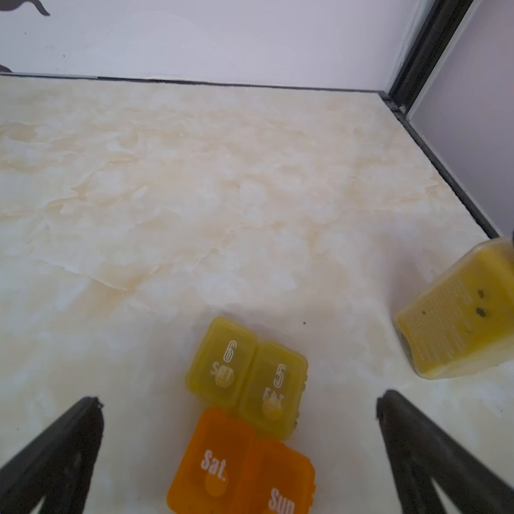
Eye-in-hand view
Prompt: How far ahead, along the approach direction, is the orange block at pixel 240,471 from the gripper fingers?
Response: about 0.015 metres

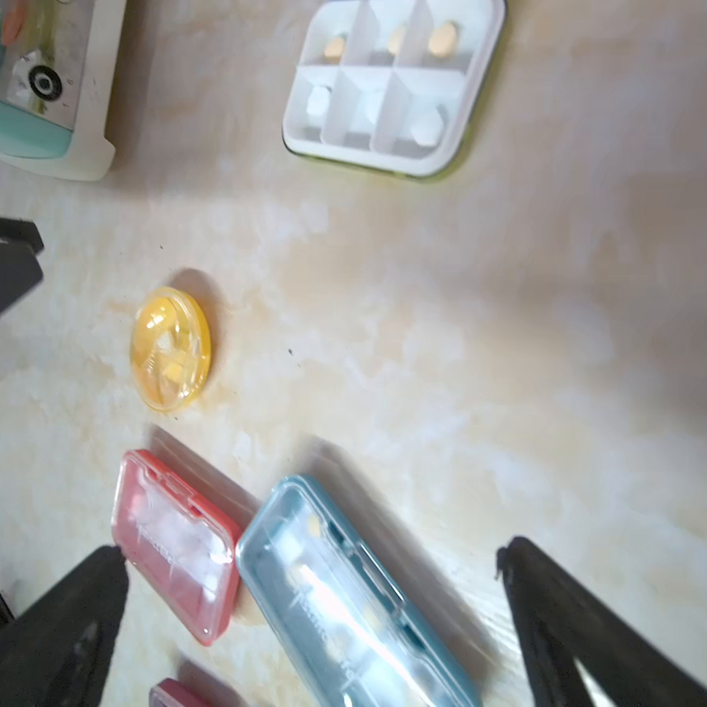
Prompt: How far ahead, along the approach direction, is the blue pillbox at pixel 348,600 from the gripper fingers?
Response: about 0.047 metres

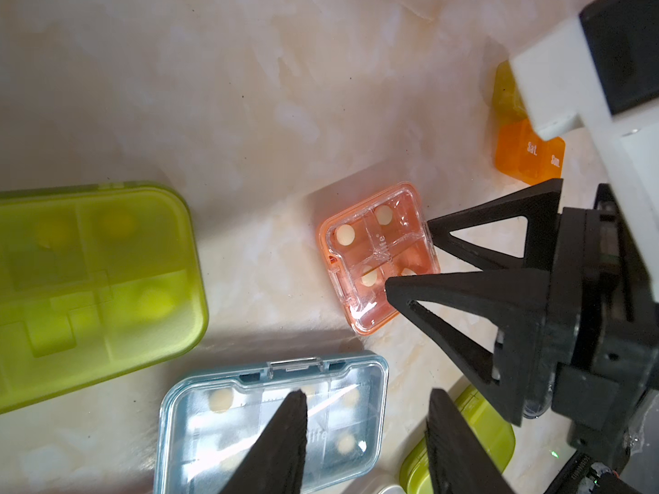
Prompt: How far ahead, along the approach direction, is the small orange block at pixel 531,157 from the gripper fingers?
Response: about 0.180 metres

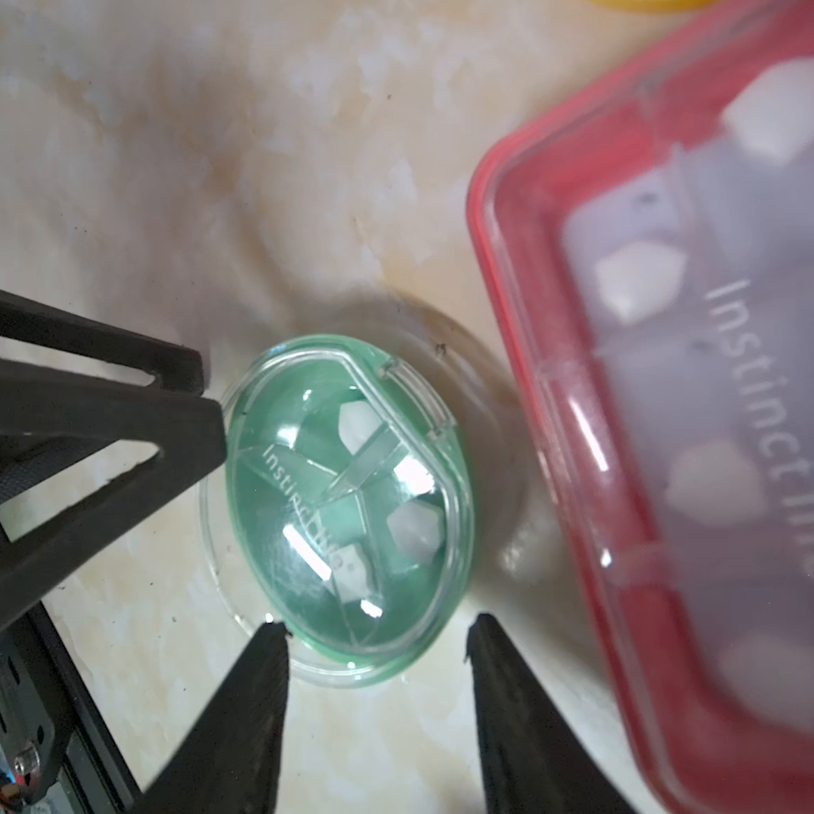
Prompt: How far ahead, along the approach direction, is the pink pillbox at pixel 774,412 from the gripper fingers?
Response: about 0.009 metres

